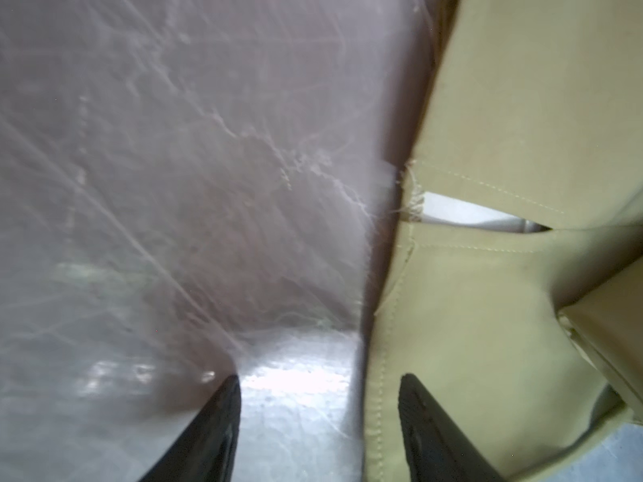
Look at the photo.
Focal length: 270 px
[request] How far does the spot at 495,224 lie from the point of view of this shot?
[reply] ~11.2 centimeters
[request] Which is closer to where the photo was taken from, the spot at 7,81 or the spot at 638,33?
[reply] the spot at 7,81
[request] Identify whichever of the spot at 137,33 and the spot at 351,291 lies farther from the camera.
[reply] the spot at 351,291
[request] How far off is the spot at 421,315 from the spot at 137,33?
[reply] ~12.9 centimeters
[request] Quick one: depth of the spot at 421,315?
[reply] ~11.4 centimeters
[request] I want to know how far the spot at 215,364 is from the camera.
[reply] ~9.4 centimeters
